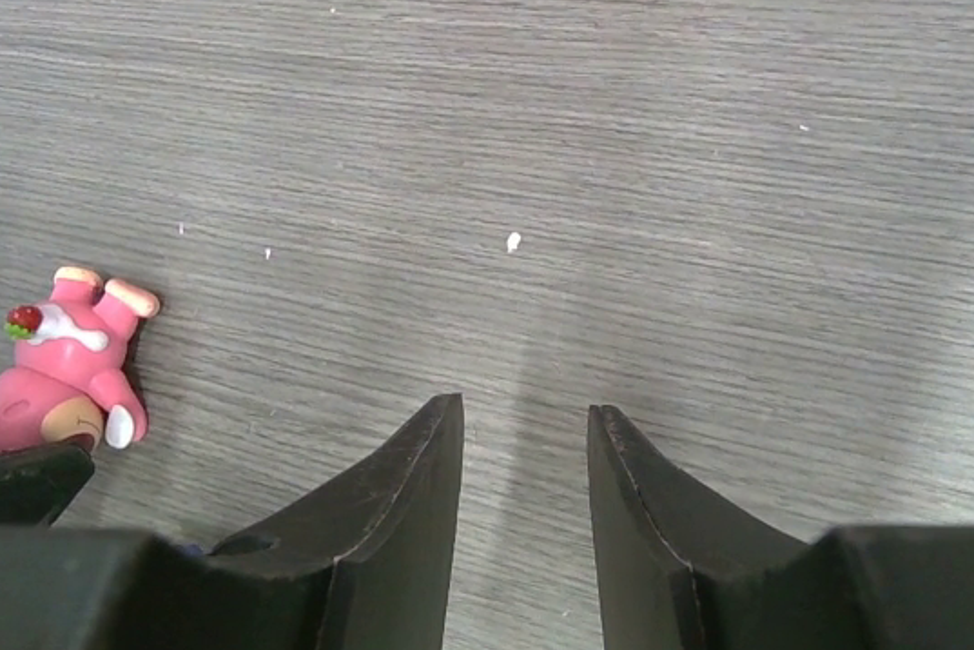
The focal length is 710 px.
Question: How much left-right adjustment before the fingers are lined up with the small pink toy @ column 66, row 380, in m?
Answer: left by 0.138

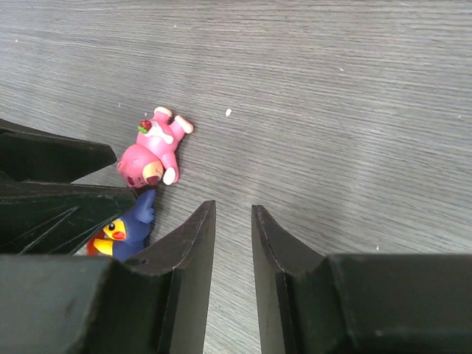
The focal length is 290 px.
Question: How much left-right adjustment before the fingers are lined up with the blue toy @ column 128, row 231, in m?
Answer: left by 0.075

